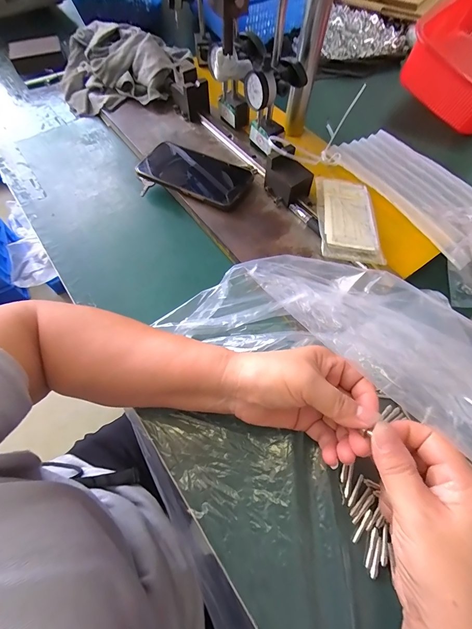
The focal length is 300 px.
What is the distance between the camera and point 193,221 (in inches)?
17.11

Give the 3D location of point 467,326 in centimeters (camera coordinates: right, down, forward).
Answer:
(17.3, 0.9, 22.6)

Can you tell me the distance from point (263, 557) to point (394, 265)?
13.00 inches

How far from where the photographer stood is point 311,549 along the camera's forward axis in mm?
247

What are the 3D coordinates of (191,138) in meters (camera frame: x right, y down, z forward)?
(-0.070, -0.278, 0.476)

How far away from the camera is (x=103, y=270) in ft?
1.306

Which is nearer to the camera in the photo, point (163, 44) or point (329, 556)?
point (329, 556)

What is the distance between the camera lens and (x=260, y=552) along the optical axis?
0.248m

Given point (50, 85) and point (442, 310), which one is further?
point (50, 85)

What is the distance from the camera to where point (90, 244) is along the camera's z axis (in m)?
0.417

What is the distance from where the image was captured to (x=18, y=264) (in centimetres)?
114.6

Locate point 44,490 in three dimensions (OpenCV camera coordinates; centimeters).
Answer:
(-14.7, 13.5, 23.2)

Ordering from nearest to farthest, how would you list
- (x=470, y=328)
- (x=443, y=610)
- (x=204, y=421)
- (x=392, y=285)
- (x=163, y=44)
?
(x=443, y=610) < (x=470, y=328) < (x=392, y=285) < (x=204, y=421) < (x=163, y=44)

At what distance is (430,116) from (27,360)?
2.361 feet

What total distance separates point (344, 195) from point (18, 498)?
457 mm

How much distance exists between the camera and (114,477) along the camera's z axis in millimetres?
416

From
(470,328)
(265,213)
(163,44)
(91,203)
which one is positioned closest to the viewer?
(470,328)

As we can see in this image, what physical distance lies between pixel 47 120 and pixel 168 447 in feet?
2.024

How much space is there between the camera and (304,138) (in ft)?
1.607

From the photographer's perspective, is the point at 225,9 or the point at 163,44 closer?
the point at 225,9

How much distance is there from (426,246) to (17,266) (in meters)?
1.322

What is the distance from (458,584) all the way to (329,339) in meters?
0.150

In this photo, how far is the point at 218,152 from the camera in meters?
0.470
